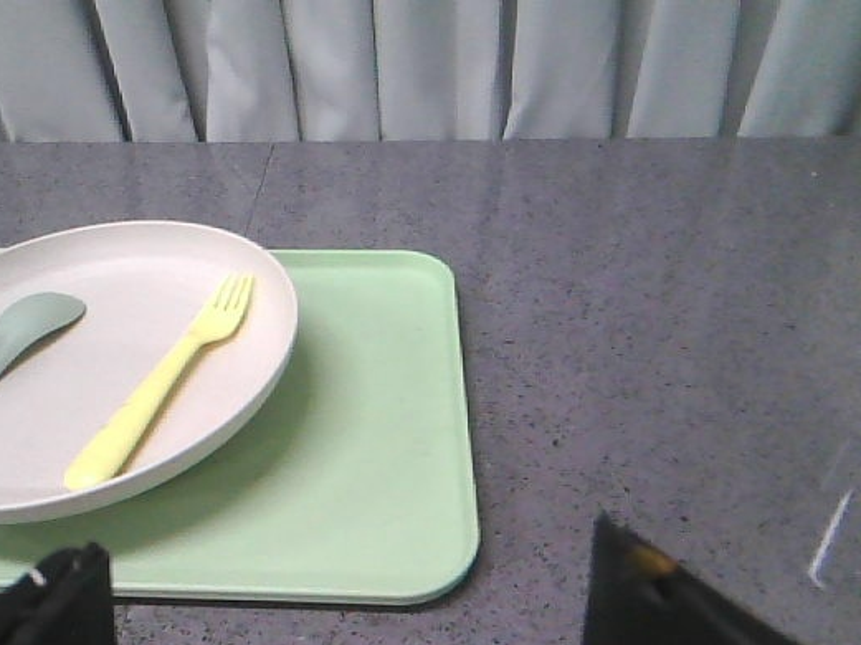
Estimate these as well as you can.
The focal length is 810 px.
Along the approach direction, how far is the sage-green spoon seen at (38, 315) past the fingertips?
13.9 in
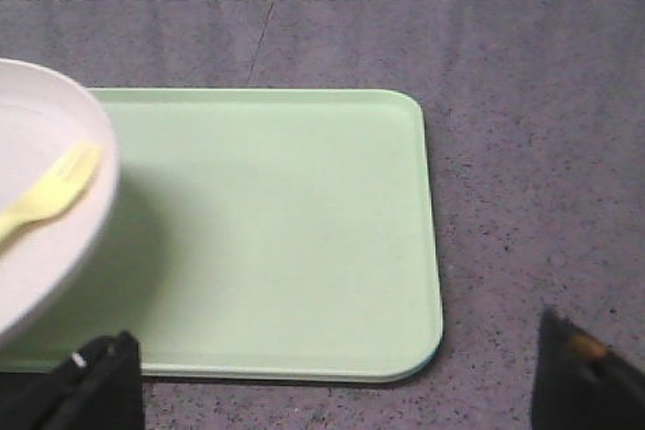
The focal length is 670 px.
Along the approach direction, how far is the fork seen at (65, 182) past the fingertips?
9.4 in
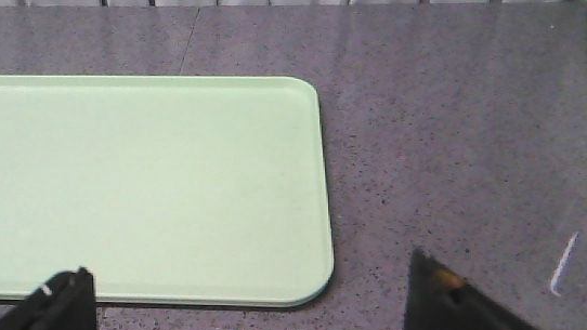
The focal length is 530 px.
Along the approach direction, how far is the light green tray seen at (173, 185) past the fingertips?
11.2 in
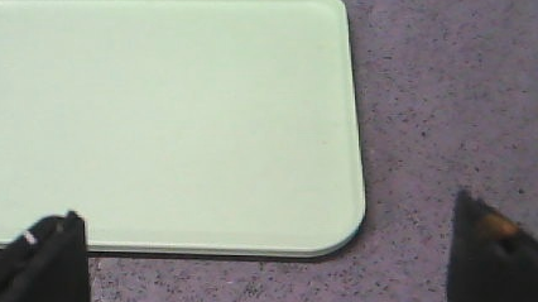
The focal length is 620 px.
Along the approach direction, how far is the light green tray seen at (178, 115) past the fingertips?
11.2 in
